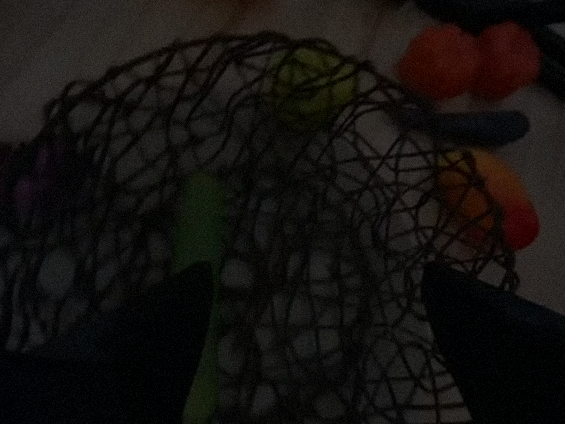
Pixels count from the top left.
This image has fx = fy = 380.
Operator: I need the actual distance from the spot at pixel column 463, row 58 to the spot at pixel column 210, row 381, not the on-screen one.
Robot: 383mm
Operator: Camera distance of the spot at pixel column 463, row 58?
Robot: 389mm
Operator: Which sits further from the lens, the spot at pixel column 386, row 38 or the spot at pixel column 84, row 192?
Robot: the spot at pixel column 386, row 38
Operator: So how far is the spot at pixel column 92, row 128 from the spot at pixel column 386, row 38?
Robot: 344mm
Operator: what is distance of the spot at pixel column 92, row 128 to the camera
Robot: 220mm
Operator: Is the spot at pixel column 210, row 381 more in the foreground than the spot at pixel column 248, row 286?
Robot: yes
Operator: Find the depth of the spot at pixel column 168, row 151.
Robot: 291mm
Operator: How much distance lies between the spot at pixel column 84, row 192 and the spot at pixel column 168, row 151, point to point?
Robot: 69mm
